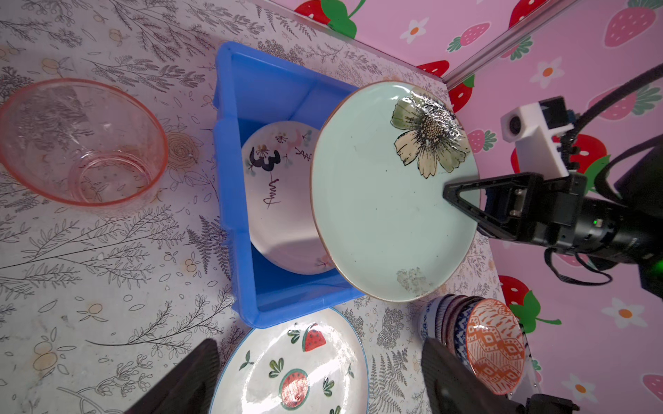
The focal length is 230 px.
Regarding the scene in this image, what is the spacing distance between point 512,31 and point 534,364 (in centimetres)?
85.4

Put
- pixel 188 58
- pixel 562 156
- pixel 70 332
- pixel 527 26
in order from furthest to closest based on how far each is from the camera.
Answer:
1. pixel 527 26
2. pixel 188 58
3. pixel 562 156
4. pixel 70 332

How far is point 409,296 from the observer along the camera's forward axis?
0.230 meters

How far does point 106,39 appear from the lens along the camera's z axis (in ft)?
0.814

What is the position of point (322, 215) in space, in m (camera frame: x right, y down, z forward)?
(-0.008, 0.008, 0.198)

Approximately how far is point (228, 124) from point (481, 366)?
0.472 m

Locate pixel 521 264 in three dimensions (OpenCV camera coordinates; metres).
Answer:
(0.540, 0.155, 0.680)

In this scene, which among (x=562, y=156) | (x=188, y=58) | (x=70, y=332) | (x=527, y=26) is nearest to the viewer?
(x=70, y=332)

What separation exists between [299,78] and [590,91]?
2.284 feet

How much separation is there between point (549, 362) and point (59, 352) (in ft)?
3.234

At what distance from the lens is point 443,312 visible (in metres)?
0.372

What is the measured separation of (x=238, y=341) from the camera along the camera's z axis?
10.01 inches

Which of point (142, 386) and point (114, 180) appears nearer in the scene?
point (142, 386)

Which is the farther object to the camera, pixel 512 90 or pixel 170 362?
pixel 512 90

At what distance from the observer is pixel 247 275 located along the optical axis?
182 millimetres

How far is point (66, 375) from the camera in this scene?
17.5 cm

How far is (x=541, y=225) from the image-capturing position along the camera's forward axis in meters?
0.229

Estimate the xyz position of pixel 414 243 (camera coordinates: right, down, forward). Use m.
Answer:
(0.088, 0.038, 0.253)

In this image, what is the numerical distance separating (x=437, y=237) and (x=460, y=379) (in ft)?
0.688

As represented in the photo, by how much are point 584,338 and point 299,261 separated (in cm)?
77.0

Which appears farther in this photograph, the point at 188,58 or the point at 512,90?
the point at 512,90

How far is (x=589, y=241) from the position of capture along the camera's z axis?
0.245 metres

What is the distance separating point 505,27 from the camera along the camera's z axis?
641 mm
